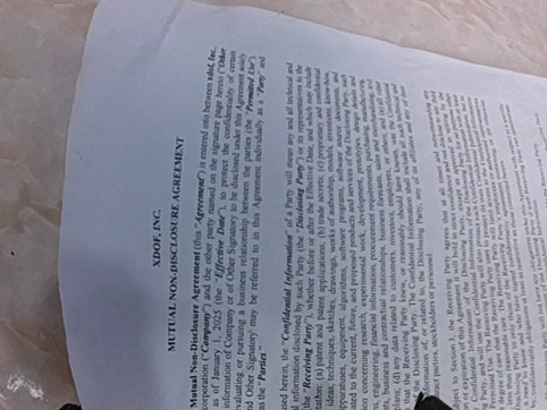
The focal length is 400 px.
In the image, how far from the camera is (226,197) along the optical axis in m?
0.153

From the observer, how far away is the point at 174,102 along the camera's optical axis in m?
0.156

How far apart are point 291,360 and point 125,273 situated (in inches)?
2.81

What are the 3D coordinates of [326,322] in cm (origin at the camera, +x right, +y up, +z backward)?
(2.1, -4.7, -15.5)

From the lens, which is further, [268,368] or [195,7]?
[195,7]

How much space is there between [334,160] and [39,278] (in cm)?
12.8

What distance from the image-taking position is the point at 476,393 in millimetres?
164

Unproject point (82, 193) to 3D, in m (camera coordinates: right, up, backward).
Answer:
(-0.072, 0.005, -0.140)

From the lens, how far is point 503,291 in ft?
0.602

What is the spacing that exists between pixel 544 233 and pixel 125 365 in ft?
0.753

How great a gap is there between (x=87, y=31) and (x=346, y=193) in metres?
0.134

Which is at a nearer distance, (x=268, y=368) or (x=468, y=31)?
(x=268, y=368)

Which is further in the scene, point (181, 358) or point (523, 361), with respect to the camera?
point (523, 361)

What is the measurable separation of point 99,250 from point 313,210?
8.5 centimetres

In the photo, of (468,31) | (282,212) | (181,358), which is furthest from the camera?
(468,31)

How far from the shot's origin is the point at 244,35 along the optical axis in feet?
0.562

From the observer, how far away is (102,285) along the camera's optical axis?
136 mm

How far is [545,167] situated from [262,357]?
0.680 feet

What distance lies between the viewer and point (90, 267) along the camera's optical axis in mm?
136

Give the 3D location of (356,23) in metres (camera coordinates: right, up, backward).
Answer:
(0.044, 0.094, -0.191)

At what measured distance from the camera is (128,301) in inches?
5.40

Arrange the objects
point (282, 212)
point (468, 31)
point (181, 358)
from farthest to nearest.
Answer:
point (468, 31), point (282, 212), point (181, 358)

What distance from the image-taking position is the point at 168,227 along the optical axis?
5.73 inches
